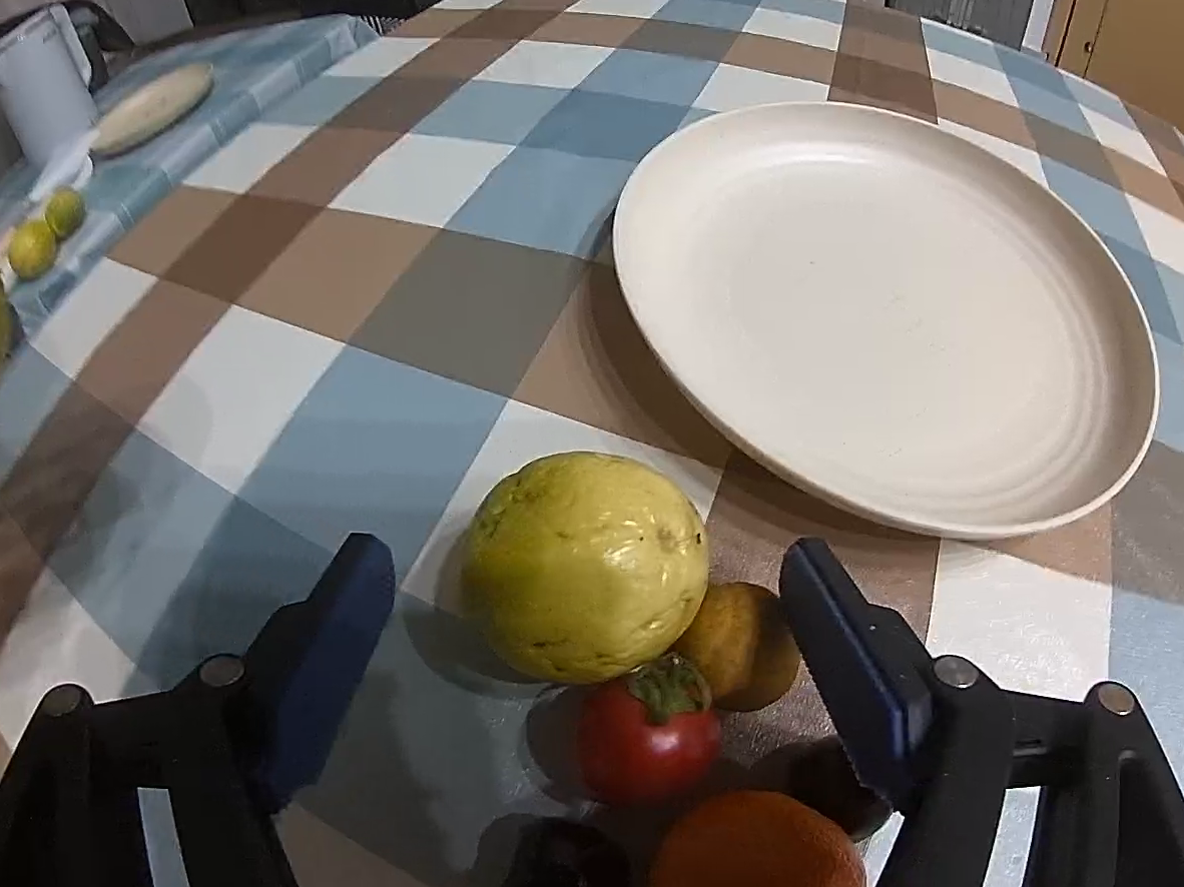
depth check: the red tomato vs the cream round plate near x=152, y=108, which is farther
the cream round plate
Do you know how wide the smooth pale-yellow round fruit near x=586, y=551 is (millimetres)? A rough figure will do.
45 mm
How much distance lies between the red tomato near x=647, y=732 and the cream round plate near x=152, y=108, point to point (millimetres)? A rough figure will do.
863 mm
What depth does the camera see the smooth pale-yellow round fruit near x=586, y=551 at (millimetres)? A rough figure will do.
102 mm
